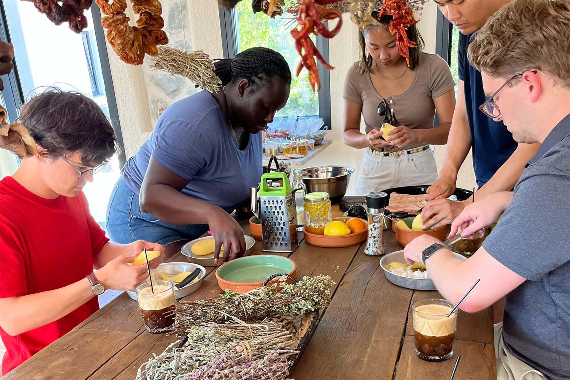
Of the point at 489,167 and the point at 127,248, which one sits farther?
the point at 489,167

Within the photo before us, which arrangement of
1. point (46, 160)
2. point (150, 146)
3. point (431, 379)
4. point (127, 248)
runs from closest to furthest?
1. point (431, 379)
2. point (46, 160)
3. point (127, 248)
4. point (150, 146)

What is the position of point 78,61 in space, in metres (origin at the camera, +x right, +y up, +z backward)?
(-2.47, 1.53, -5.27)

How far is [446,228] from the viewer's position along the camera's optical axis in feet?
6.20

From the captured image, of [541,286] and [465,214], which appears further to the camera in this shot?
[465,214]

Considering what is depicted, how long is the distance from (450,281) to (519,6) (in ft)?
2.48

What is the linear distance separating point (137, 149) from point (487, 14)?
165 inches

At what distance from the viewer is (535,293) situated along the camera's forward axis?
1.18 m

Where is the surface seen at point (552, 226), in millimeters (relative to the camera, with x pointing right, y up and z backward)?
(612, -84, -1007)

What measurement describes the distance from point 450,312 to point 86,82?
5.27m

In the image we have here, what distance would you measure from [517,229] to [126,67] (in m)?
4.74

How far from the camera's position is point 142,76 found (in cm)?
504

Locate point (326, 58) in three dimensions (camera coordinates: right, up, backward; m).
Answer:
(0.42, 1.34, -4.47)

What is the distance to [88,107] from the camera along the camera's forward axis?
1.51m

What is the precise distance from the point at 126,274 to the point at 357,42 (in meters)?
3.53

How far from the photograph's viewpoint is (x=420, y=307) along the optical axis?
121 cm

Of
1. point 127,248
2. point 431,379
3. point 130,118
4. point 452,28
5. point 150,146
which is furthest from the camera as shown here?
point 130,118

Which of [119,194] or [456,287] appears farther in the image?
[119,194]

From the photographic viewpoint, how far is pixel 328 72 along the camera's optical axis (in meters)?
4.55

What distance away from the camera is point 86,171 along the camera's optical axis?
1527mm

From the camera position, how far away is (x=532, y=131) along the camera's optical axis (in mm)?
1198

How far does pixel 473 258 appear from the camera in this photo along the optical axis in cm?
116

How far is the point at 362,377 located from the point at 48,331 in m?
1.15
